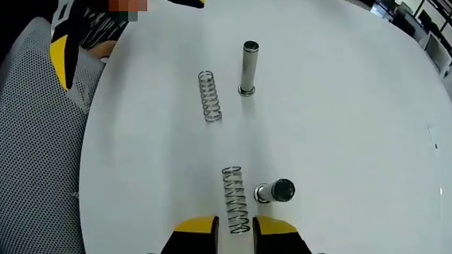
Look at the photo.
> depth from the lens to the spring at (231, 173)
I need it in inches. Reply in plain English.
The distance between the lens and the spring at (231, 173) is 5.6in.
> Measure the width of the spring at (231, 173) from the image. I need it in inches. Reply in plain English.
The width across the spring at (231, 173) works out to 0.7in.
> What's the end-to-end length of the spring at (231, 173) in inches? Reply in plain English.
At full length, the spring at (231, 173) measures close to 2.2in.
